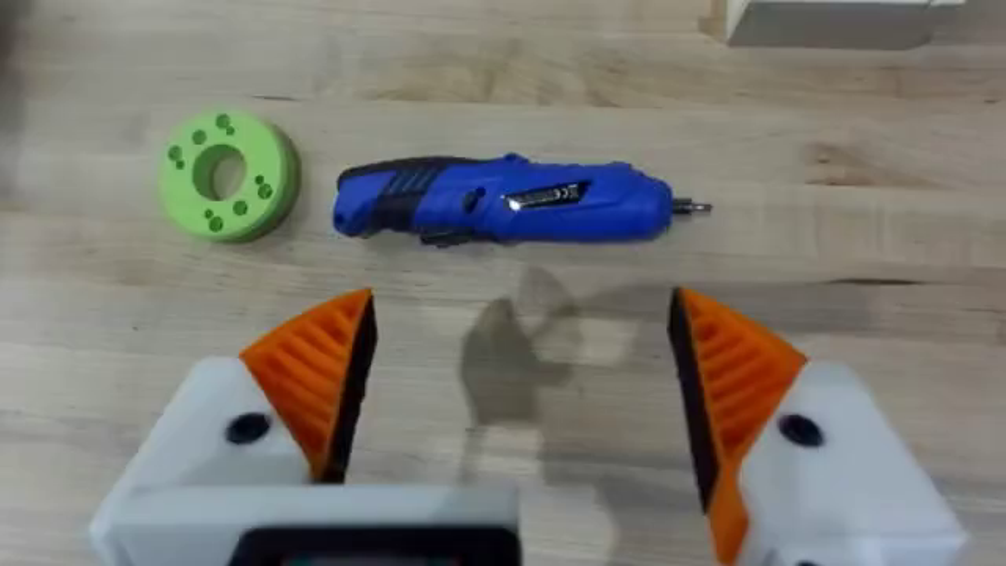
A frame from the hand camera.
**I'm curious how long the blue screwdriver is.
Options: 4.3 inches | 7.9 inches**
7.9 inches

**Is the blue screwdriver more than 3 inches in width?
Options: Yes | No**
No

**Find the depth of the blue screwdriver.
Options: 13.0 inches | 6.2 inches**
13.0 inches

